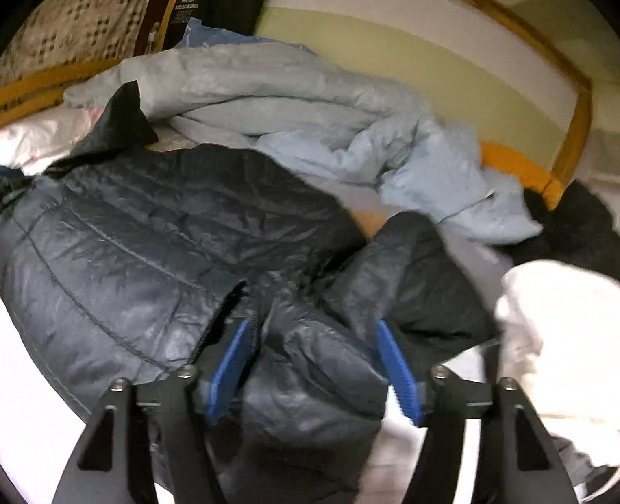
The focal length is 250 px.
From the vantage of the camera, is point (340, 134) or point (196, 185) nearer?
point (196, 185)

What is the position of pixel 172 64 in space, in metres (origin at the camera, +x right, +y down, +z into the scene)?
(-0.419, -0.567, 0.510)

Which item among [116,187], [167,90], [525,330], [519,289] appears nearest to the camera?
[525,330]

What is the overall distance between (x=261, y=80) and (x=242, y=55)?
0.626 feet

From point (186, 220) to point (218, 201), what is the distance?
0.046 m

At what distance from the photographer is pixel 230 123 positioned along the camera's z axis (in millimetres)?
537

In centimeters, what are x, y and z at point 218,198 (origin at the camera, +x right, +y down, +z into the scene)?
(-11.0, -6.4, 28.4)

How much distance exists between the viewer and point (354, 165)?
512 mm

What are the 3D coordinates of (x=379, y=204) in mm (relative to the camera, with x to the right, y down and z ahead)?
(144, -100, 502)

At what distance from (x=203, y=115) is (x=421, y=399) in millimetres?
695

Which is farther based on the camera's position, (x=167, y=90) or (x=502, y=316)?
(x=167, y=90)

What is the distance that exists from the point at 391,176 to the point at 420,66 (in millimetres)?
585

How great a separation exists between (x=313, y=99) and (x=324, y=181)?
22.7 centimetres

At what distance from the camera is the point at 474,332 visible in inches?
8.08

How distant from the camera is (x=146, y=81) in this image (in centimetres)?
49.8

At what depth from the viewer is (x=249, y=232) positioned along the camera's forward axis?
0.839ft

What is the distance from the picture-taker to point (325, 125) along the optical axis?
1.787ft

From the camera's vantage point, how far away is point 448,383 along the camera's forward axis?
6.6 cm

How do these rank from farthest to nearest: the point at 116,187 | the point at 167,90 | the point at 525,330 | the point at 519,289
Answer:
the point at 167,90
the point at 116,187
the point at 519,289
the point at 525,330

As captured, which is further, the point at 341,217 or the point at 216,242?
the point at 341,217

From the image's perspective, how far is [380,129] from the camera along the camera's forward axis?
0.530 m

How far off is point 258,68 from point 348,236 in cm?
54.3

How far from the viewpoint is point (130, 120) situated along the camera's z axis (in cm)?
35.4
